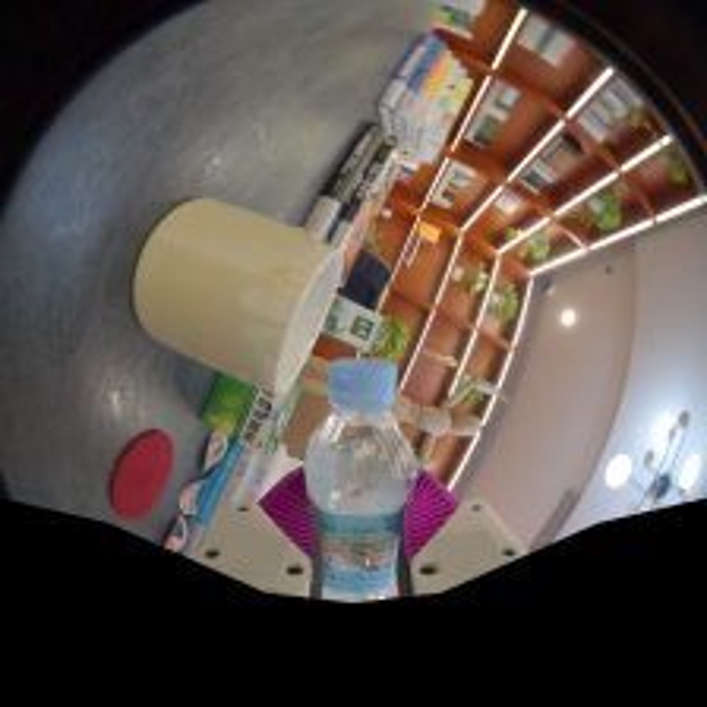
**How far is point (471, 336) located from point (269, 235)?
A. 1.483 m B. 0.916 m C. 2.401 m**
C

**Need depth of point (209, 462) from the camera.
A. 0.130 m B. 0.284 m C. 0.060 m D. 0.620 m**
B

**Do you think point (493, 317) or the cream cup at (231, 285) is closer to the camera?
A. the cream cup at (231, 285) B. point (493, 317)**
A

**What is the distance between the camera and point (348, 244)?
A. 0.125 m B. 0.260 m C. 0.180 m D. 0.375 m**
D

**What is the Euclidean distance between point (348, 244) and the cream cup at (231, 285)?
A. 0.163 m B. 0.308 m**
B

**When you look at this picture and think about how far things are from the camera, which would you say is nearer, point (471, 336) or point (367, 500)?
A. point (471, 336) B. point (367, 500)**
B

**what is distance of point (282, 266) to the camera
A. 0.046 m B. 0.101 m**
B

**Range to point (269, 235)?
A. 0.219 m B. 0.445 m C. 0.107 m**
C

